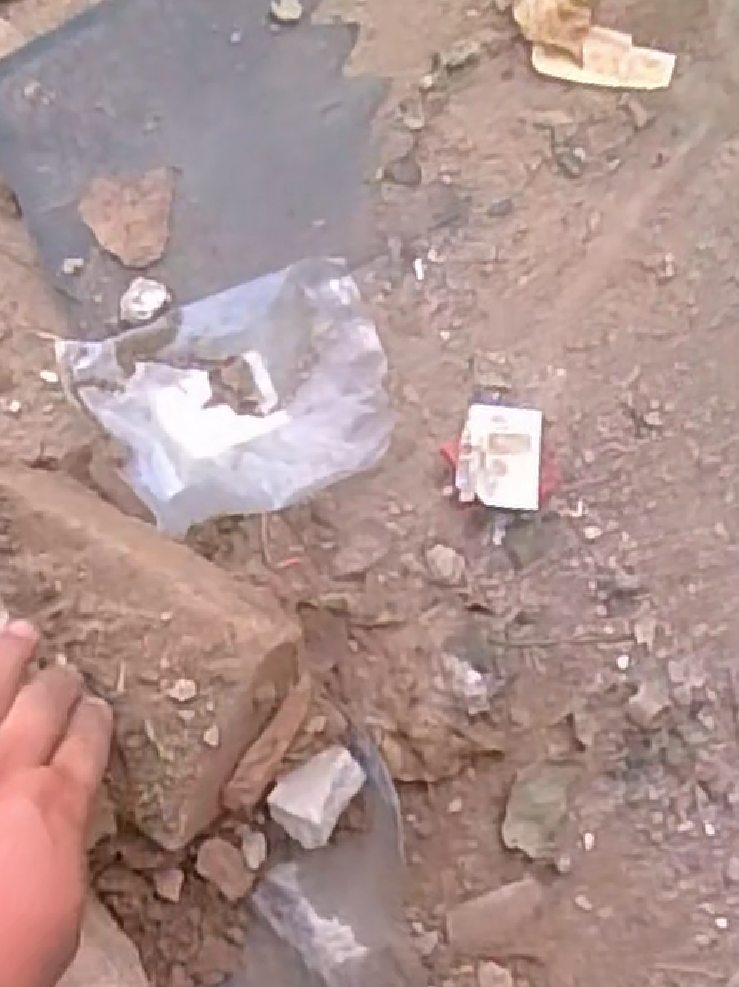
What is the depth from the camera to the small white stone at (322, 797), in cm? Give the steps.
Opposite edges: (345, 747), (287, 834)
True size parallel to the image plane ≈ 5.0 cm
Apparent size = √((345 - 287)² + (834 - 747)²) = 105 px
Focal length ≈ 1140 px
Depth = focal length · true size / apparent size = 1140 · 5.0 / 105 = 54.3 cm
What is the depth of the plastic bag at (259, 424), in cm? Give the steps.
Opposite edges: (106, 433), (382, 342)
True size parallel to the image plane ≈ 15.8 cm
Apparent size = √((382 - 106)² + (433 - 342)²) = 291 px
Depth = focal length · true size / apparent size = 1140 · 15.8 / 291 = 61.9 cm
